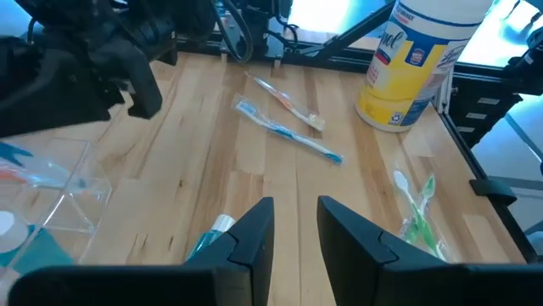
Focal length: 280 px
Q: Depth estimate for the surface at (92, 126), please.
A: Estimated at 15 inches.
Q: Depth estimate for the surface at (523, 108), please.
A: Estimated at 89 inches.
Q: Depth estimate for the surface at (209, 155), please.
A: Estimated at 15 inches.
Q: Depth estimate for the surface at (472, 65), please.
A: Estimated at 24 inches.
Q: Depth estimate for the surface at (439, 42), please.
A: Estimated at 13 inches.
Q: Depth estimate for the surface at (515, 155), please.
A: Estimated at 72 inches.
